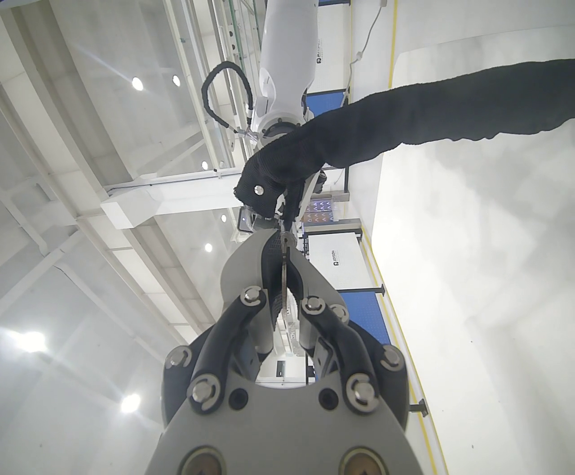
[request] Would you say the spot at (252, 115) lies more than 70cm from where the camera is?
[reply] no
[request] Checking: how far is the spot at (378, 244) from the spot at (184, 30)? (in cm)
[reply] approx 566.1cm
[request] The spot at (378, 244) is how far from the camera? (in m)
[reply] About 0.741m from the camera.
